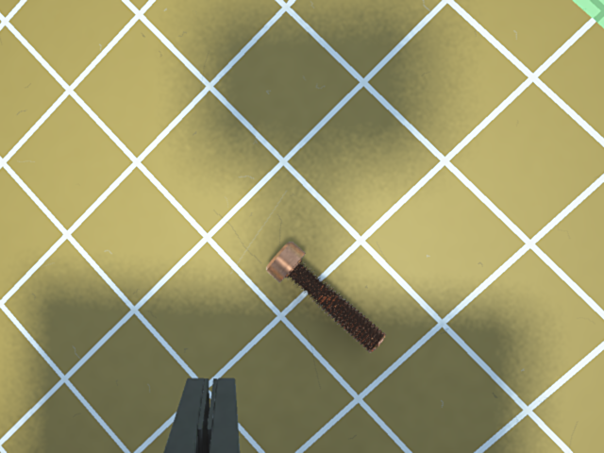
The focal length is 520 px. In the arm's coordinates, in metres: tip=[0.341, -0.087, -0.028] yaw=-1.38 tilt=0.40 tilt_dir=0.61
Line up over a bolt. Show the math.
Bolt: at (324, 295)
Where the gripper would land: (247, 367)
Gap right in the image: about 0.025 m
Gap up in the image: about 0.025 m
Image right, in the arm's axes = (cos(yaw), sin(yaw)) = (cos(-1.38), sin(-1.38)) = (0.190, -0.982)
Image up, in the arm's axes = (-sin(yaw), cos(yaw)) = (0.982, 0.190)
Move = gap right * image right + gap up * image up = 0.025 * (0.190, -0.982) + 0.025 * (0.982, 0.190) = (0.029, -0.020) m
Target = tip + move = (0.341, -0.087) + (0.029, -0.020) = (0.370, -0.107) m
Length of the move = sqrt(0.029^2 + (-0.020)^2) = 0.035 m
Lined up already (within 0.02 m)? 0.035 >= 0.02, so no
